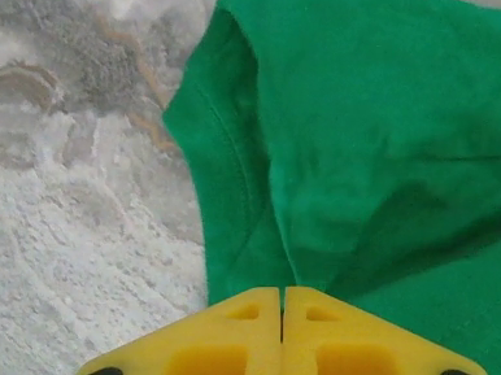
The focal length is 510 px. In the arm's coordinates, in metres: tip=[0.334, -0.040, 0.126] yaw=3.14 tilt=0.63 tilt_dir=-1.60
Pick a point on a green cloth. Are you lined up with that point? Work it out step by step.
Green cloth: at (453, 165)
Going straight down, the gripper lands at: (275, 268)
Offset right in the image ≈ 0.069 m
Offset up in the image ≈ 0.039 m
Image right, in the arm's axes = (cos(yaw), sin(yaw)) = (cos(3.14), sin(3.14)) = (-1.000, 0.002)
Image up, in the arm's axes = (-sin(yaw), cos(yaw)) = (-0.002, -1.000)
Move = offset right × image right + offset up × image up = 0.069 × (-1.000, 0.002) + 0.039 × (-0.002, -1.000) = (-0.069, -0.039) m
Target = tip + move = (0.334, -0.040) + (-0.069, -0.039) = (0.265, -0.079) m
Length of the move = √((-0.069)² + (-0.039)²) = 0.079 m
Lined up (within 0.02 m)? 0.079 ≥ 0.02, so no
